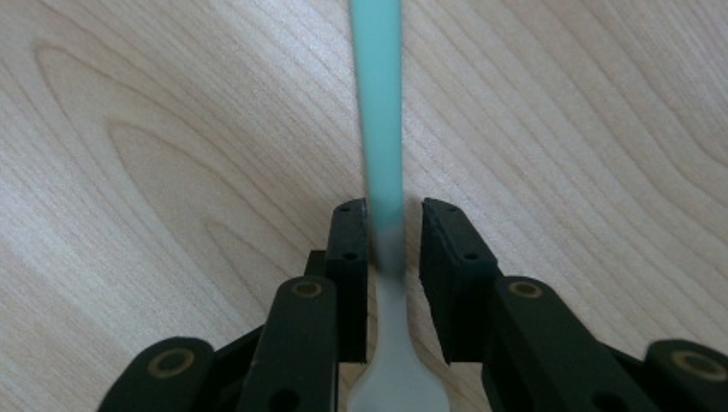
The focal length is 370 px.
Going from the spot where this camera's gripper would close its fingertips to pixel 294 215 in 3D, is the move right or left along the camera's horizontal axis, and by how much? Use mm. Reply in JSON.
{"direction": "left", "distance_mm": 29}

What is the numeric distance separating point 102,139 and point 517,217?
4.94 inches

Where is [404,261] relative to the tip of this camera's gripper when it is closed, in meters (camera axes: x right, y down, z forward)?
(0.002, 0.008, -0.017)

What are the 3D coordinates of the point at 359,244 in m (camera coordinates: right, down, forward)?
(-0.001, 0.008, 0.076)

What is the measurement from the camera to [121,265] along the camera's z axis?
0.111m

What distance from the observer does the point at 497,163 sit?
0.372 feet

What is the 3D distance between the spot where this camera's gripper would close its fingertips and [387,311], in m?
0.026

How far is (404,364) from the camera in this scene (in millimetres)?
97

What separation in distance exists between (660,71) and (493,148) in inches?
2.24

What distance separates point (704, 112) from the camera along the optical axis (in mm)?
115

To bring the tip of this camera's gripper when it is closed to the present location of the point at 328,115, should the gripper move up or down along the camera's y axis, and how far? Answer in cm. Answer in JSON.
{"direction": "up", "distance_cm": 3.3}

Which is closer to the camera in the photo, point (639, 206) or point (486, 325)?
point (486, 325)

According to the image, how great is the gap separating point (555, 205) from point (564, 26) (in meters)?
0.054

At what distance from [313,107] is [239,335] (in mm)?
73

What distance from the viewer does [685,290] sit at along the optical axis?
12.0 centimetres

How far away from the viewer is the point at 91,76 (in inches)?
4.15

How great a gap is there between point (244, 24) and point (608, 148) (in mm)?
115

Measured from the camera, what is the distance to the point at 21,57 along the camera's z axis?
10.4 centimetres

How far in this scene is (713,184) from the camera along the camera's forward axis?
117 millimetres

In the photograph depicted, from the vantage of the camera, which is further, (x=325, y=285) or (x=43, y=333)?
(x=43, y=333)

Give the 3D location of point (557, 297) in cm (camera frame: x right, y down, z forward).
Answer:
(3.5, 1.7, 6.6)

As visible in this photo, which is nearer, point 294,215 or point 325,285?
point 325,285

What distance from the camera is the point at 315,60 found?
0.356 ft

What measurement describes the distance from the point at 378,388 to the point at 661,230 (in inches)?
3.99

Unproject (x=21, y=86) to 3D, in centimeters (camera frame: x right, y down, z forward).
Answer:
(-9.6, -3.4, 10.5)
